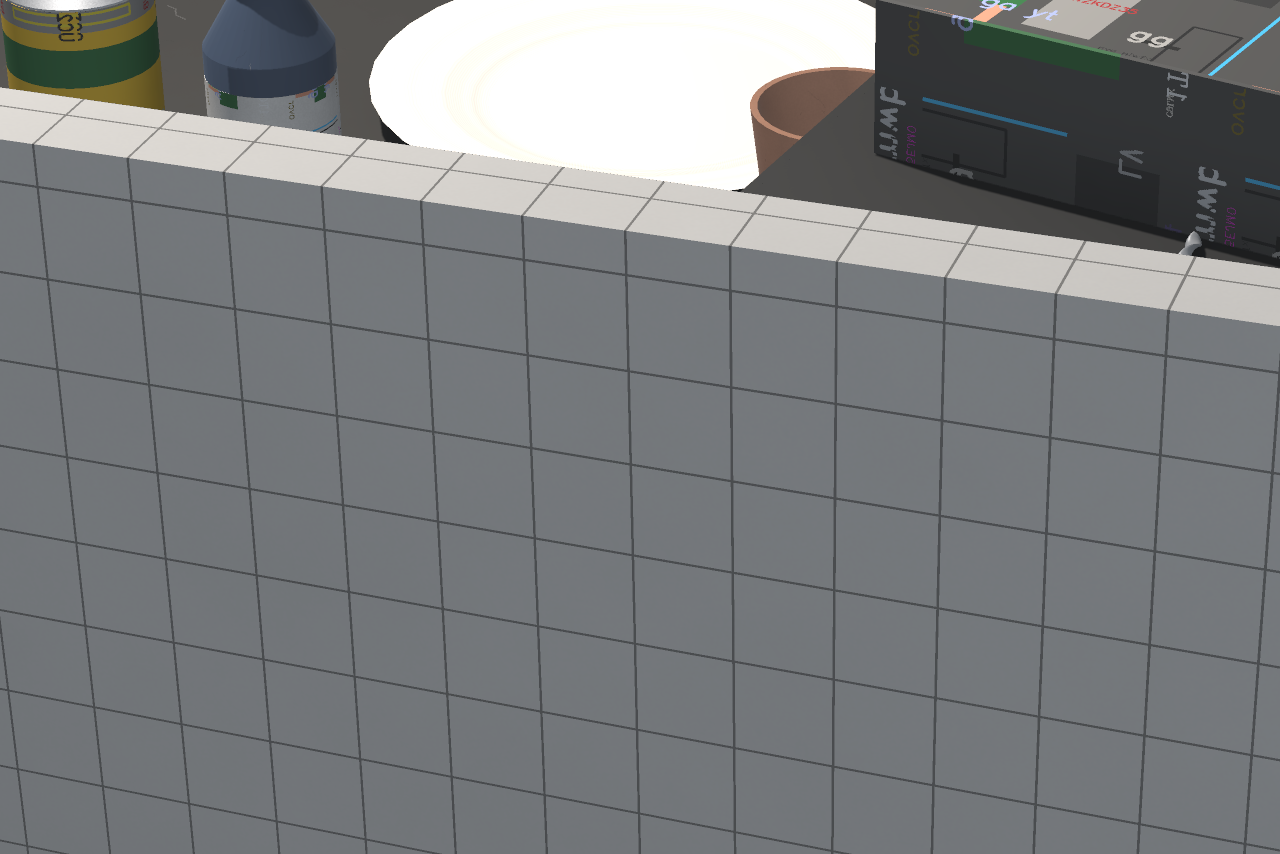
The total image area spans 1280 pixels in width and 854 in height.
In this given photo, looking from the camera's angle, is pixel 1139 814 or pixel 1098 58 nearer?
pixel 1139 814

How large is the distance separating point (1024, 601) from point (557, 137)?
3.641 feet

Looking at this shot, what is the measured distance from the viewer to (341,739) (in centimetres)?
73.0

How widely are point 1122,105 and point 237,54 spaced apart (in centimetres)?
46.8

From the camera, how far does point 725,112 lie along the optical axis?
5.820ft

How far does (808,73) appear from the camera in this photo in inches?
62.74

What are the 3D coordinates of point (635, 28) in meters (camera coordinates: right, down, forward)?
(-0.002, -0.194, 1.857)

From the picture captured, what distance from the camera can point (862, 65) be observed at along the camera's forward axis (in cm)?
179.8

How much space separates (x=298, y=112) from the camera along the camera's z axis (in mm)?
1627

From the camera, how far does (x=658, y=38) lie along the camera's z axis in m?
1.848

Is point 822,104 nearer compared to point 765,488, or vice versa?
point 765,488

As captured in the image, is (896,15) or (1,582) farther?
(896,15)

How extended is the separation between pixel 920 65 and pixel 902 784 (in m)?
0.672

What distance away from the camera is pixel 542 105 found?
1.785 meters

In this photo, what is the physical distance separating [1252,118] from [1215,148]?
0.75 inches

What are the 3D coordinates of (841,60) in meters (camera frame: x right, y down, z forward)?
(0.095, -0.174, 1.807)

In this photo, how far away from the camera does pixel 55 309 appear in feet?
2.308
